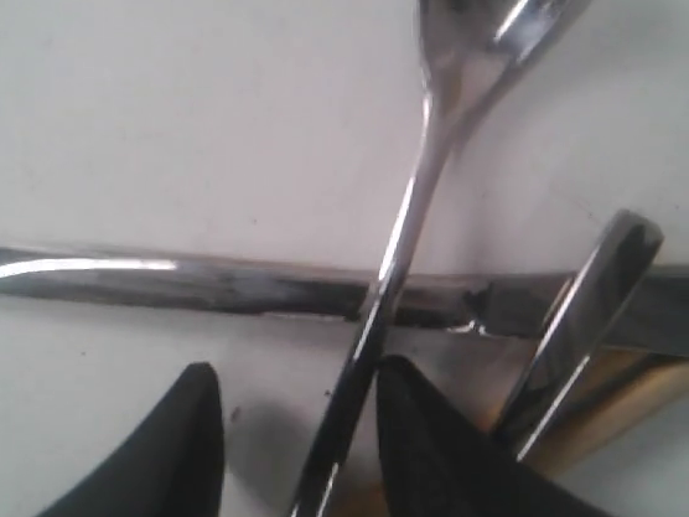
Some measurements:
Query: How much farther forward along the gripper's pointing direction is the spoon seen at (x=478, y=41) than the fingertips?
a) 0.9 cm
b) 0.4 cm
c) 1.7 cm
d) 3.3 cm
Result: d) 3.3 cm
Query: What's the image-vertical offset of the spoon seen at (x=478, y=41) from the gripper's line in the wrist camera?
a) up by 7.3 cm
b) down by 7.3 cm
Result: a) up by 7.3 cm
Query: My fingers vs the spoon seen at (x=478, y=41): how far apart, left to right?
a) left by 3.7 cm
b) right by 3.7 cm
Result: b) right by 3.7 cm
